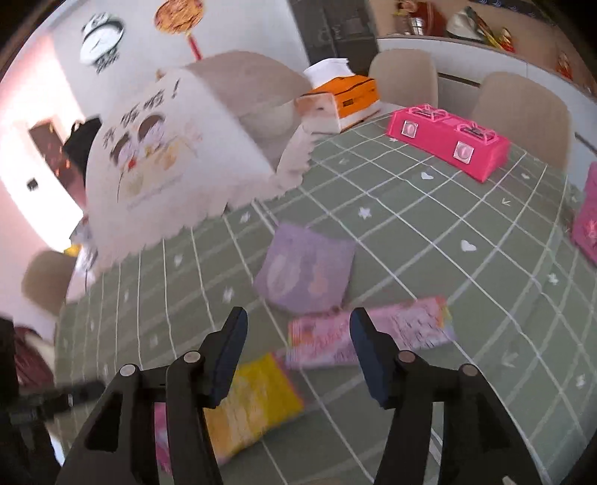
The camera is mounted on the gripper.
In terms of depth, which comes first from the camera: the yellow-pink wrapper at [254, 402] or pixel [293, 71]? Answer in a sentence.
Of the yellow-pink wrapper at [254, 402] and pixel [293, 71], nearest the camera position is the yellow-pink wrapper at [254, 402].

I want to know how far the pink toy stove at [448, 138] is from the camera. I need it in millimetres. Answer in a sentence.
Along the camera's viewing axis, the pink toy stove at [448, 138] is 222 mm out.

how far is it the pink toy stove at [448, 138] to the lilac wrapper at [306, 272]
I need it in millimetres. Answer in a sentence.
The pink toy stove at [448, 138] and the lilac wrapper at [306, 272] sit about 252 mm from each other.

depth of the orange tissue box at [343, 96] relative to the lilac wrapper at [306, 272], how much more
I need it in millimetres. Answer in a sentence.
Along the optical axis, the orange tissue box at [343, 96] is offset behind the lilac wrapper at [306, 272] by 115 mm.

How far off is the pink wrapper at [335, 336] from whoever took this picture? I need it in millimetres. Answer in a sentence.
Measured from the camera, the pink wrapper at [335, 336] is 150 mm away.

What's the z-distance of pixel [259, 424] from the camera? I need it in millimetres. Answer in a sentence.
Relative to the camera, pixel [259, 424] sits at a depth of 111 mm.

What's the distance to pixel [222, 388] from the camera position? I need it in millimetres. Tell me briefly.
Measured from the camera, pixel [222, 388] is 71 mm away.

Which one is deeper in the image, pixel [330, 233] or pixel [134, 248]? Answer in a sentence.
Checking pixel [134, 248] against pixel [330, 233], the farther from the camera turns out to be pixel [134, 248].

